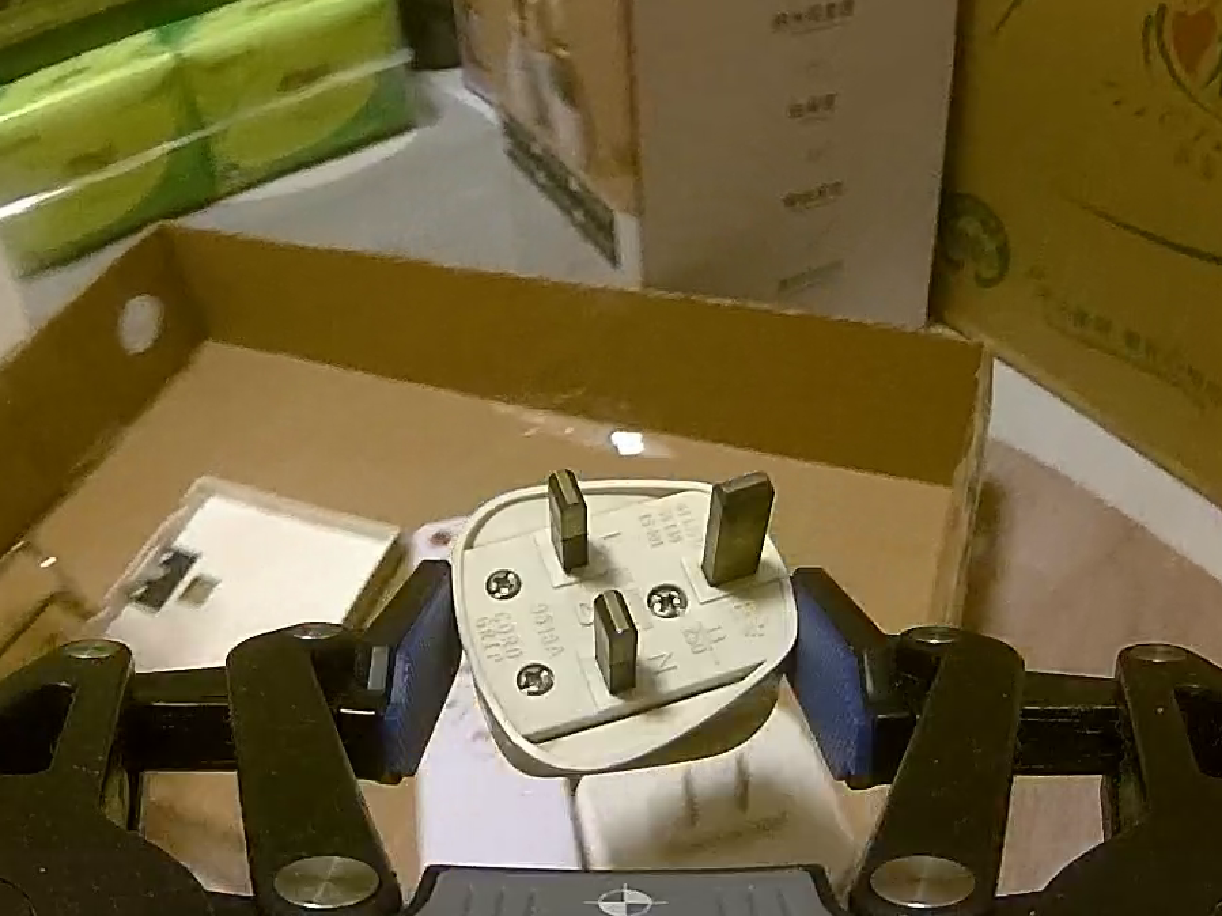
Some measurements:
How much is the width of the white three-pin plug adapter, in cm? ~4.3 cm
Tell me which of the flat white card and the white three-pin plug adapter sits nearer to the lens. the white three-pin plug adapter
